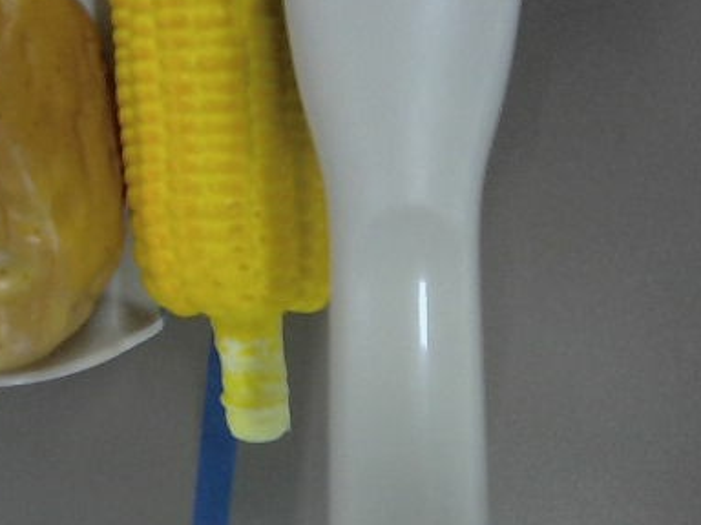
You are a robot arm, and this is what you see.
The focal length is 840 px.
Operator: How far away does the spot at (698, 166) sit from the point where this was shot? I need it in centimeters. Answer in a sentence.
Robot: The distance from the camera to the spot at (698, 166) is 20.3 centimetres.
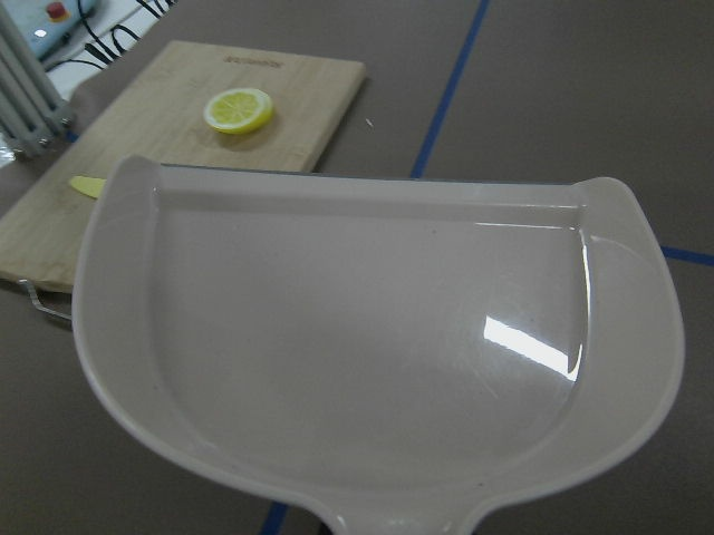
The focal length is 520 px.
Operator: How far away does the spot at (240, 375) sit from the point where this was shot? I need it in centimeters. Answer in a sentence.
Robot: The distance from the camera to the spot at (240, 375) is 21.5 centimetres.
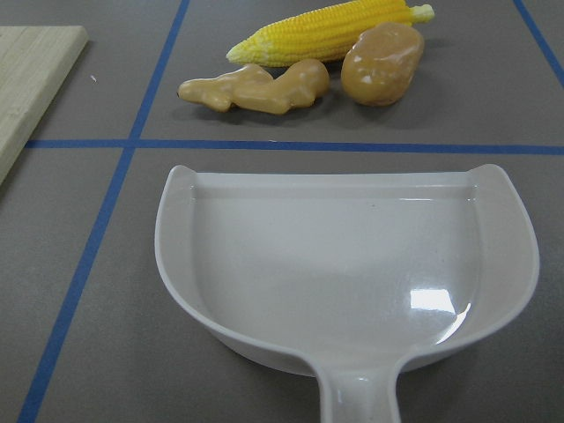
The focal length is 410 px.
Operator: How far away does the spot at (333, 329) sit from the point where this was shot? I need it in centimeters. Answer in a sentence.
Robot: The distance from the camera to the spot at (333, 329) is 24.9 centimetres.
